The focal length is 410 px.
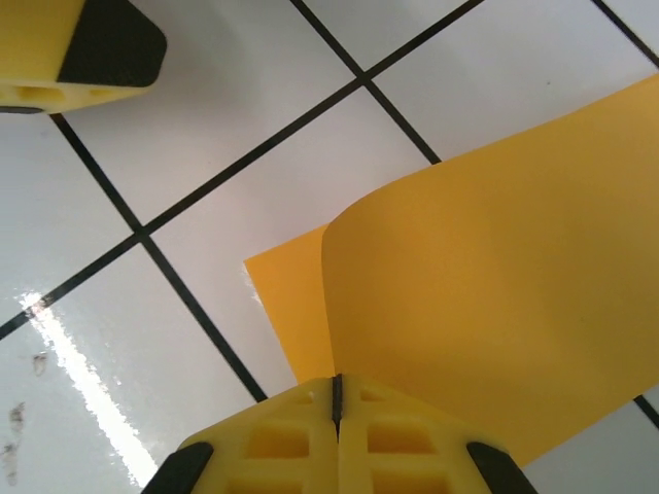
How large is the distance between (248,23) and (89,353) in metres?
0.134

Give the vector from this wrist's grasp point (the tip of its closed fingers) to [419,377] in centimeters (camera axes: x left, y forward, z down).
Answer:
(-2.8, 4.1, 0.7)

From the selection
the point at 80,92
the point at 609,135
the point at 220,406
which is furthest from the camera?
the point at 609,135

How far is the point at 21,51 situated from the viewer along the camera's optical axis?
0.090 m

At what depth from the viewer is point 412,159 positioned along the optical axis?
150 millimetres

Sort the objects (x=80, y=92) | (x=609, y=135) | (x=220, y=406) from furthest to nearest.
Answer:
(x=609, y=135) → (x=220, y=406) → (x=80, y=92)

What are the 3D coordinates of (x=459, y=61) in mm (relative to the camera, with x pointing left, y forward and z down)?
(-51, 158, -75)

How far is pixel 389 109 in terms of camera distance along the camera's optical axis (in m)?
0.153

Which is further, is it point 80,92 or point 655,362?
point 655,362

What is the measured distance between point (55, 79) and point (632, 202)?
0.609 feet

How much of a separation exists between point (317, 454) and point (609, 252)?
135mm

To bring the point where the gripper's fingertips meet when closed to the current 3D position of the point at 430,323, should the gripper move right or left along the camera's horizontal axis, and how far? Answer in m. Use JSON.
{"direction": "right", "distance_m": 0.032}

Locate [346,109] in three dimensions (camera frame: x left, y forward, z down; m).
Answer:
(-0.007, 0.153, -0.053)

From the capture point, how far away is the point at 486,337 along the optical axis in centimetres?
13.7

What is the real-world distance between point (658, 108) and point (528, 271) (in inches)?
3.42

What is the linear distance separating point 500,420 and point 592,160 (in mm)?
101

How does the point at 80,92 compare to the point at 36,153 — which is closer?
the point at 80,92

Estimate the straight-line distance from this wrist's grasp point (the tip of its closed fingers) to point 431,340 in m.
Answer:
0.054

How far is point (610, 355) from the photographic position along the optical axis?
13.8cm

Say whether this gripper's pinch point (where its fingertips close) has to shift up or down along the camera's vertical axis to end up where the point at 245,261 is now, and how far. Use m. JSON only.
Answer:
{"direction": "up", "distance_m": 0.031}

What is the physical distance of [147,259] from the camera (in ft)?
0.456

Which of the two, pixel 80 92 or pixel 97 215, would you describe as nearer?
pixel 80 92

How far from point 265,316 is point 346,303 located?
2.8cm

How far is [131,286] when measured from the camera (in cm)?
13.7

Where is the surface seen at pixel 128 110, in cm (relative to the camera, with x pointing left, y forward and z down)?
(7.4, 14.9, -5.2)

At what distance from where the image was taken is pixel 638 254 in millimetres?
145

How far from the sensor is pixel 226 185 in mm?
145
